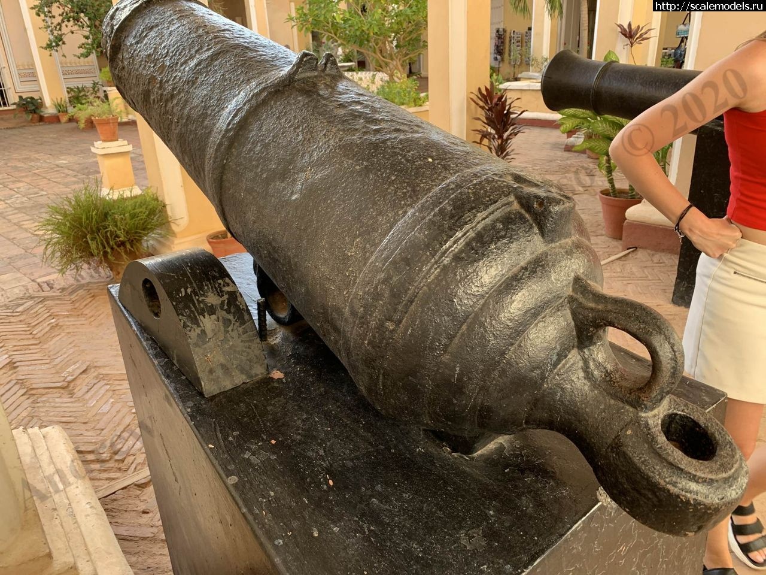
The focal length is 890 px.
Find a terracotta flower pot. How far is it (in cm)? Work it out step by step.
Pixel: (615, 211)
Edge pixels: (610, 237), (619, 188)
Span in pixels = sqrt((619 - 610)^2 + (237 - 188)^2) = 50 px
Real span: about 26.1 cm
Depth = focal length * real span / span in pixels = 890 * 26.1 / 50 = 464.6 cm
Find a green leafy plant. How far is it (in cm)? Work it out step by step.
Pixel: (604, 139)
Edge pixels: (575, 108), (640, 196)
Span in pixels = sqrt((640 - 575)^2 + (196 - 108)^2) = 109 px
Real span: about 58.0 cm
Depth = focal length * real span / span in pixels = 890 * 58.0 / 109 = 473.6 cm
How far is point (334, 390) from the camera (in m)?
2.133
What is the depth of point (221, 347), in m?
2.130
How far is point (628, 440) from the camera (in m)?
1.785
